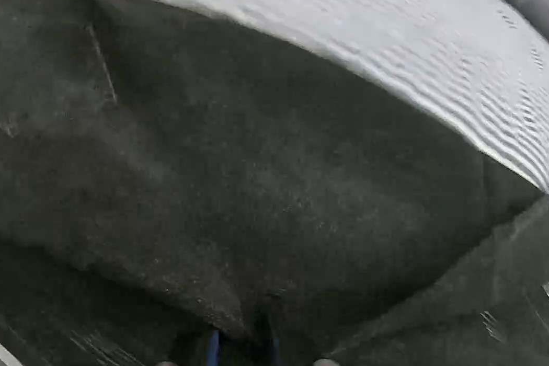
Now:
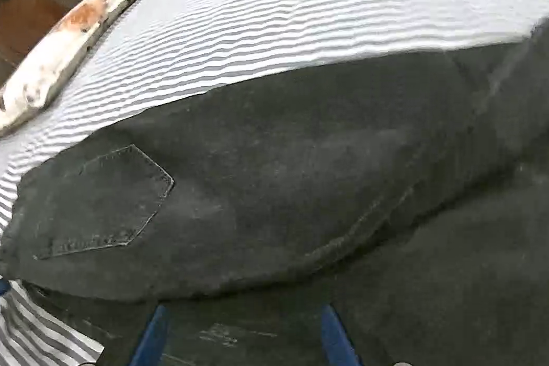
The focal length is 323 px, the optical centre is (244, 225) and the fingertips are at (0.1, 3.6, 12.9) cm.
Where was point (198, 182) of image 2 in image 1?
[148, 123]
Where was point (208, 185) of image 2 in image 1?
[160, 134]
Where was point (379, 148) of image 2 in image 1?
[387, 220]
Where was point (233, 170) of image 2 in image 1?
[211, 134]
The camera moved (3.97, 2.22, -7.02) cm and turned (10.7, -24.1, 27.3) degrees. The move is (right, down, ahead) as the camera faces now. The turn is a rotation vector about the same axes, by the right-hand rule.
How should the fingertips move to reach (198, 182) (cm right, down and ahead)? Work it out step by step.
Same point in image 1: (148, 123)
Lens distortion: too large to triangulate
Estimated depth ~ 24.8 cm
Right of the camera = (x - centre x) * depth / focal length = (198 - 244) * 24.8 / 323 = -3.5 cm
Down from the camera = (y - centre y) * depth / focal length = (182 - 225) * 24.8 / 323 = -3.3 cm
From the fingertips = (right, down, depth) - fingertips = (-3.5, -3.3, 24.8) - (0.1, 3.6, 12.9) = (-3.6, -6.9, 11.9) cm
Is that point where the fingertips would close? no
